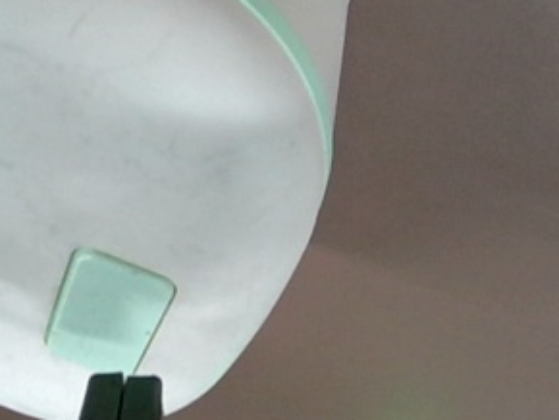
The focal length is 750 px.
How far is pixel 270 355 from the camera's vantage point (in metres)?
0.48

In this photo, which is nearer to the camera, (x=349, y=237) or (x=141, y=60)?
(x=141, y=60)

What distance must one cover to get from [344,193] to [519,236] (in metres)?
0.09

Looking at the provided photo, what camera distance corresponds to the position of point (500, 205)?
373mm

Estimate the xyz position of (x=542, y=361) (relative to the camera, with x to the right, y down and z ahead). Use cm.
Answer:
(14.2, 8.1, 43.6)

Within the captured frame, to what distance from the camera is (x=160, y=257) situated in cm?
17.1

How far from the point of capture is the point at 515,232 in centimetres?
38.2

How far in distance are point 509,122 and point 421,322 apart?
0.451 feet

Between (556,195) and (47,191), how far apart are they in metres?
0.27

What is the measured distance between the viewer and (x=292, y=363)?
477 millimetres

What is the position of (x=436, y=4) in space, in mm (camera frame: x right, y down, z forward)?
(64, -85, 312)

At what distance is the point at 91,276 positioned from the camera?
17.6cm

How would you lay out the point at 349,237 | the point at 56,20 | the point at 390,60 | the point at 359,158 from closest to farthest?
the point at 56,20 → the point at 390,60 → the point at 359,158 → the point at 349,237

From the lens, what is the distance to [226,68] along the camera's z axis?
5.97 inches

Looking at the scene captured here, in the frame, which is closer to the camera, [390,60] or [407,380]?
[390,60]

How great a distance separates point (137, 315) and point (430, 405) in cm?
33.3

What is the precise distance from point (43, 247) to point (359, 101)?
207 mm

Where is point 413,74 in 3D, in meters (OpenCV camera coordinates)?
(0.058, -0.060, 0.334)

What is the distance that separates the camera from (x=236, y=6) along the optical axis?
0.15 meters

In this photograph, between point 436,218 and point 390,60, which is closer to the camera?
point 390,60

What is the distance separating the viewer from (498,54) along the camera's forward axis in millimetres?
323

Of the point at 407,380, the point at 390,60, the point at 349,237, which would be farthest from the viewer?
the point at 407,380

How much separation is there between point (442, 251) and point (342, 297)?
66 mm
